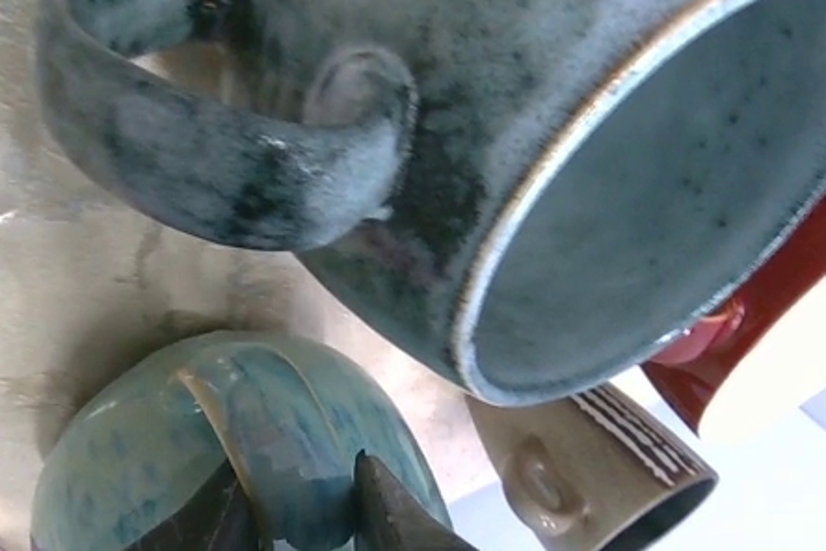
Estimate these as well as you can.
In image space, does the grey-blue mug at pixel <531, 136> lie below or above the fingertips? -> above
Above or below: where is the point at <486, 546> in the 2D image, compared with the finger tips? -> below
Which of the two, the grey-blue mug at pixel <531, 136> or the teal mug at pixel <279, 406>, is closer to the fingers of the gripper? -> teal mug
